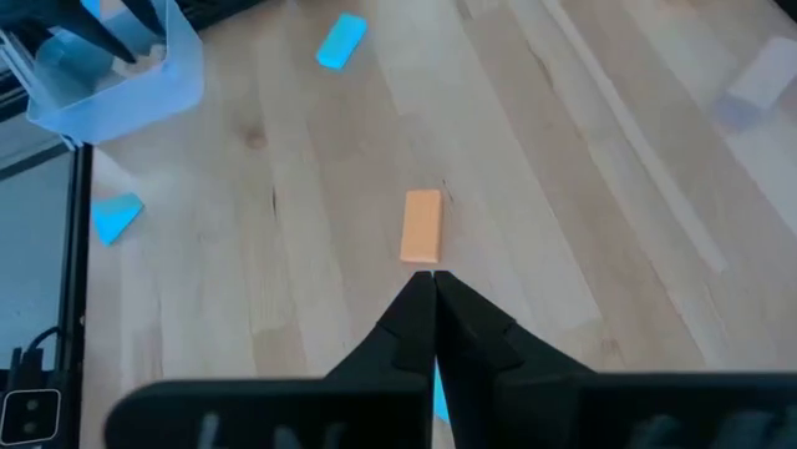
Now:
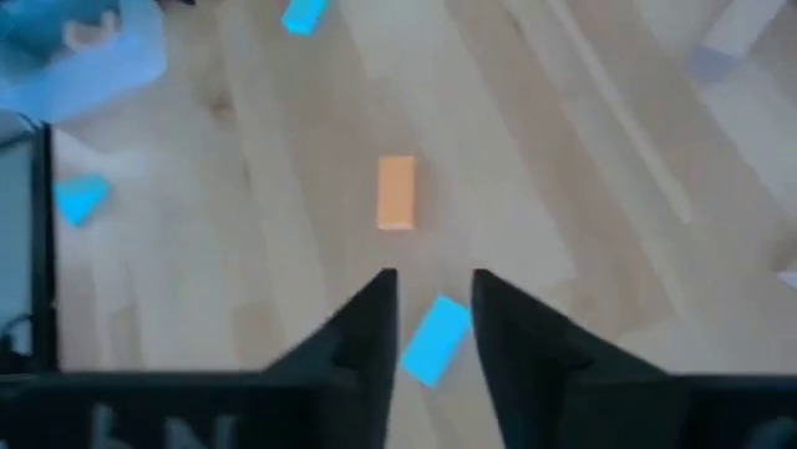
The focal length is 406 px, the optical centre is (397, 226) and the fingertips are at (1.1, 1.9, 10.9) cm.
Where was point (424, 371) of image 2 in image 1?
[440, 409]
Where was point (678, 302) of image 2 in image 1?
[708, 353]
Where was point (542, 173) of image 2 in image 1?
[567, 214]
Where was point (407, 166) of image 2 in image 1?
[434, 200]
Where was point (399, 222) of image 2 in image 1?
[423, 256]
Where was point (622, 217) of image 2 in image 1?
[648, 261]
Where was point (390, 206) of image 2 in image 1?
[415, 239]
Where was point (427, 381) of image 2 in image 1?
[445, 417]
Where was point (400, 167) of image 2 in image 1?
[426, 201]
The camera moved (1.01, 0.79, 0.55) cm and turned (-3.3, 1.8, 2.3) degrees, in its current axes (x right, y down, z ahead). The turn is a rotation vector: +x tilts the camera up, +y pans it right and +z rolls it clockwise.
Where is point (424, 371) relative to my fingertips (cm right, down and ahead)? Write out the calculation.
Match in image 1: (440, 409)
Lens distortion: small, but there's too little parallax to triangulate reliably
Estimated depth ≈ 29.5 cm
Right of the camera = (x - centre x) × depth / focal length = (424 - 397) × 29.5 / 406 = 2.0 cm
Down from the camera = (y - centre y) × depth / focal length = (371 - 226) × 29.5 / 406 = 10.5 cm
Offset = (right, down, depth) - fingertips = (2.0, 10.5, 29.5) - (1.1, 1.9, 10.9) = (0.9, 8.6, 18.6) cm
Between the fingers? no
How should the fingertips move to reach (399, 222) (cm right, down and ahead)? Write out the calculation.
Match in image 1: (423, 256)
Lens distortion: small
With the camera's turn undone = (423, 256) rotated by (3.3, -1.8, -2.3) degrees = (411, 232)
Shift in x = 411 - 399 = 12 px
Pixels from centre = 411 - 397 = 14 px
Depth = (focal length × move right - pixels from centre × move ahead) / shift = (406 × 1.01 - 14 × 0.55) / 12 = (410.06 - 7.7) / 12 = 402.36 / 12 = 33.5 cm
Right of the camera = (x - centre x) × depth / focal length = (399 - 397) × 33.5 / 406 = 0.2 cm
Down from the camera = (y - centre y) × depth / focal length = (222 - 226) × 33.5 / 406 = -0.3 cm
Offset = (right, down, depth) - fingertips = (0.2, -0.3, 33.5) - (1.1, 1.9, 10.9) = (-0.9, -2.2, 22.6) cm
Between the fingers? no
